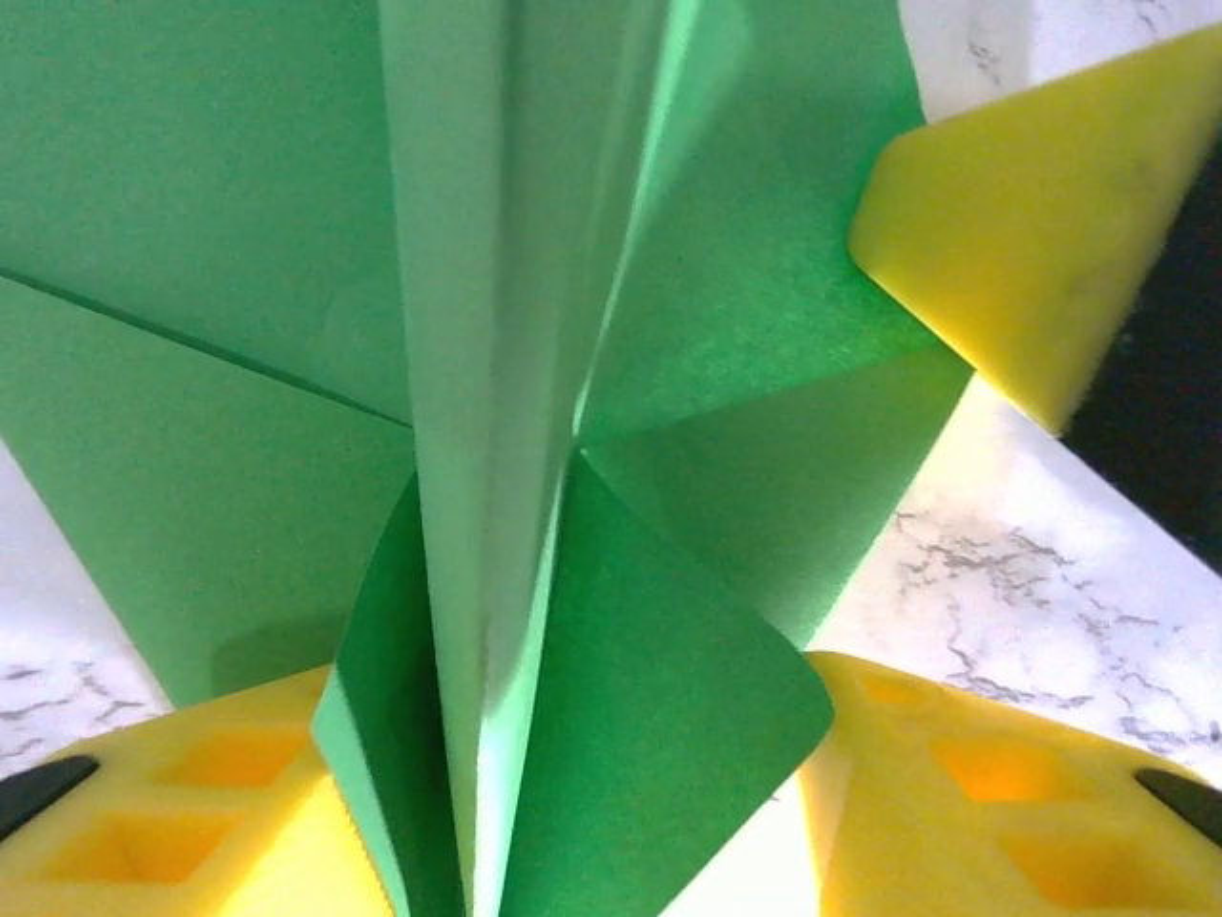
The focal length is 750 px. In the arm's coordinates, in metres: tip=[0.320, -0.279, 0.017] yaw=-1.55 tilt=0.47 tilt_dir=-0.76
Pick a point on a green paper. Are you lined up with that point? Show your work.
Green paper: pixel (218, 495)
Going straight down, the gripper lands at: (616, 688)
Offset right in the image ≈ -0.044 m
Offset up in the image ≈ 0.027 m
Image right, in the arm's axes = (cos(yaw), sin(yaw)) = (cos(-1.55), sin(-1.55)) = (0.021, -1.000)
Image up, in the arm's axes = (-sin(yaw), cos(yaw)) = (1.000, 0.021)
Move = offset right * image right + offset up * image up = -0.044 * (0.021, -1.000) + 0.027 * (1.000, 0.021) = (0.026, 0.045) m
New position = tip + move = (0.320, -0.279) + (0.026, 0.045) = (0.346, -0.234) m
Distance to move = sqrt(0.026^2 + 0.045^2) = 0.052 m
Lined up (within 0.02 m)? 0.052 >= 0.02, so no
